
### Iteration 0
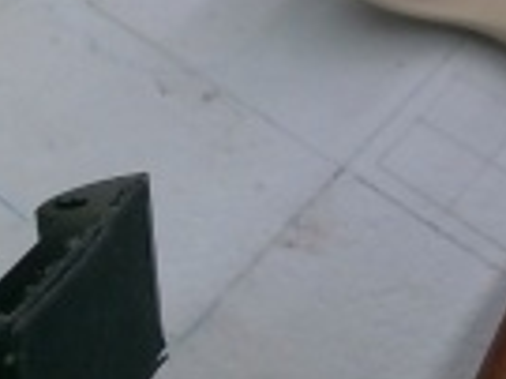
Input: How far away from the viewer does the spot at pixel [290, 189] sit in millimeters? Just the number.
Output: 223
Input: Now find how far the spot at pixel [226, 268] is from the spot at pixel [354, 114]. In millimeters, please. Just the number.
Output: 59
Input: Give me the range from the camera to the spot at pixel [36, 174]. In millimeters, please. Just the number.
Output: 237

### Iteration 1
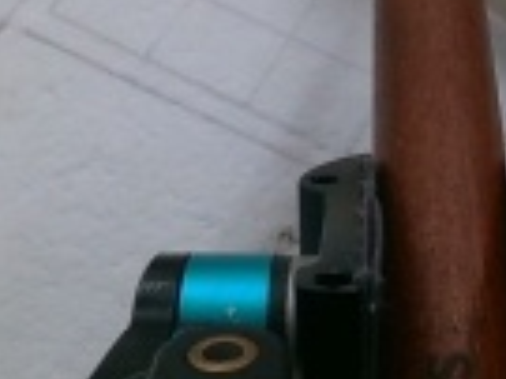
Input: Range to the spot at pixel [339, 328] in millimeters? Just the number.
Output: 75
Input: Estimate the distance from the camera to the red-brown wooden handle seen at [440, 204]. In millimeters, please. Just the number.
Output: 96

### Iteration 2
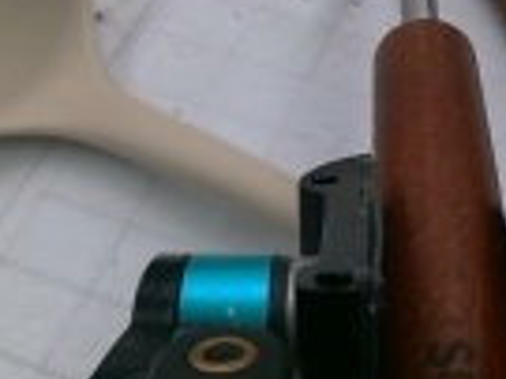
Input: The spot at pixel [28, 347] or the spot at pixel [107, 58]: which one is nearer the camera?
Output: spot at pixel [28, 347]
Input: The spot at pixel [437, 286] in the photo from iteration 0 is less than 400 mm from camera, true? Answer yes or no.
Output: Yes

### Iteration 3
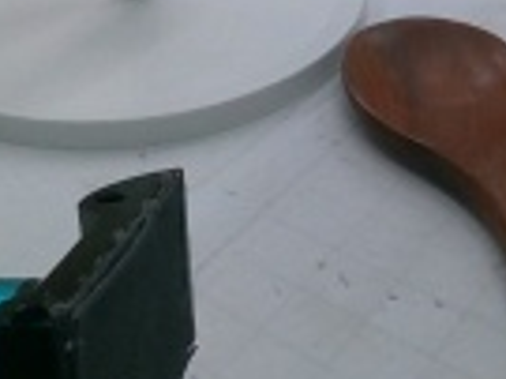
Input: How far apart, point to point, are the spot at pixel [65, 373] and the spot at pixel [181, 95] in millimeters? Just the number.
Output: 245
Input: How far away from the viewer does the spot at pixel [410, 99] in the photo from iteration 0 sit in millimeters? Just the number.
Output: 233
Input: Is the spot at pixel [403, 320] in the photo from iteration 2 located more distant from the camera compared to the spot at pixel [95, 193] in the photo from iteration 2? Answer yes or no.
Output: No
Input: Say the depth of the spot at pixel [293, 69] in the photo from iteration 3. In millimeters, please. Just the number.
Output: 323
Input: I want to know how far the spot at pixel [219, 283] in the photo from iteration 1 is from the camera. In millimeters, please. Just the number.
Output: 85
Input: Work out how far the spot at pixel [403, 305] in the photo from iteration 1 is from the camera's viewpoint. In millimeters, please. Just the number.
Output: 91
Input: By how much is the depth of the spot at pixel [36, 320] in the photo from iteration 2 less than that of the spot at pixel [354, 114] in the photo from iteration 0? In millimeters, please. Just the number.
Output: 40
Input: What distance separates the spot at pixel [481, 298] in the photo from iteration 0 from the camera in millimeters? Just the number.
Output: 198
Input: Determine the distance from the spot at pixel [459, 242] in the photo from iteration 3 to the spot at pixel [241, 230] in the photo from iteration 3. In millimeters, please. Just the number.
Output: 72
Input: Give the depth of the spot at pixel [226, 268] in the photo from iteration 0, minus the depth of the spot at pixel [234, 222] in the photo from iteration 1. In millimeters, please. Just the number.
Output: 54
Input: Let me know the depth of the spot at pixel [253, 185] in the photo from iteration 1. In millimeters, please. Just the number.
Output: 163
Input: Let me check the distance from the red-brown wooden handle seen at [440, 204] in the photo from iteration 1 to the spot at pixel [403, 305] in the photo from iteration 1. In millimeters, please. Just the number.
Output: 14
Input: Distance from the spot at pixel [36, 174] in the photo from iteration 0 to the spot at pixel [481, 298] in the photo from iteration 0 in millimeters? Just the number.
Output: 127
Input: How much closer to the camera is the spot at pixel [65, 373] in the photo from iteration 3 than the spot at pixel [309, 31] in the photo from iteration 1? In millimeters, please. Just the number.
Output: 104
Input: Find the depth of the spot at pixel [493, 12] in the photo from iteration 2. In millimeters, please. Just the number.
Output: 235
